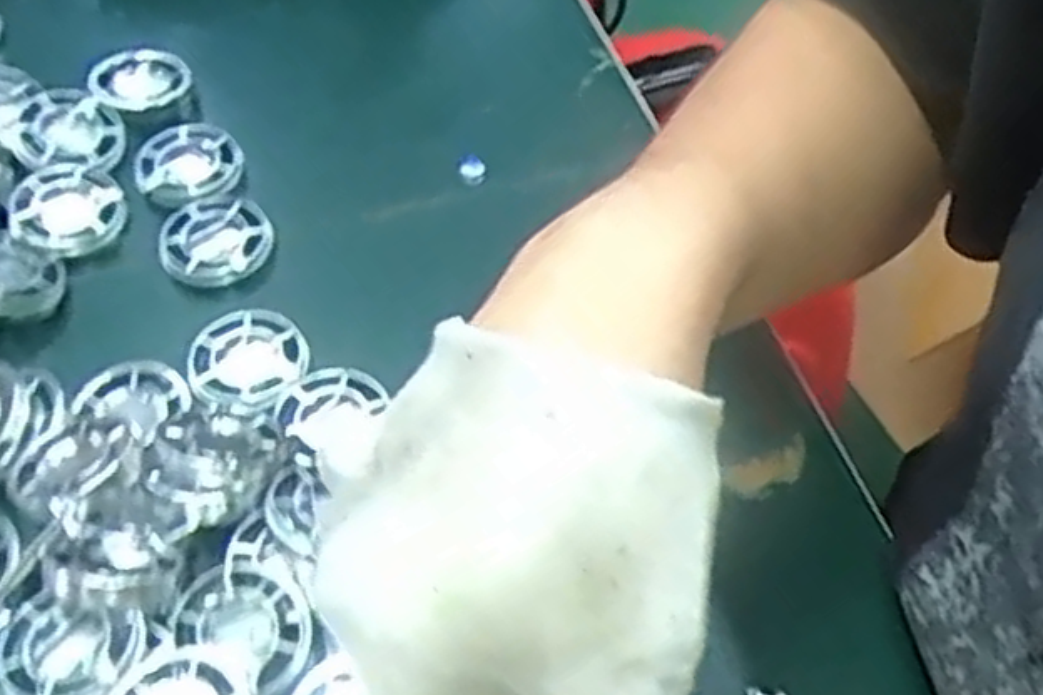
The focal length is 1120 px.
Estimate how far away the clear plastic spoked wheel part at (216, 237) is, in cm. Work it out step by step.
Edges: (158, 242), (275, 242)
Real size ≈ 4.3 cm
Apparent size = 275 - 158 = 117 px
Distance = focal length × real size / apparent size = 1120 × 4.3 / 117 = 41.2 cm
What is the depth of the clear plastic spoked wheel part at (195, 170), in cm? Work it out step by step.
Edges: (133, 165), (245, 165)
Real size ≈ 4.3 cm
Apparent size = 245 - 133 = 112 px
Distance = focal length × real size / apparent size = 1120 × 4.3 / 112 = 43.0 cm
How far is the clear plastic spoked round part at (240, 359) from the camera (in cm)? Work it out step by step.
Edges: (185, 359), (310, 359)
Real size ≈ 4.2 cm
Apparent size = 310 - 185 = 125 px
Distance = focal length × real size / apparent size = 1120 × 4.2 / 125 = 37.6 cm
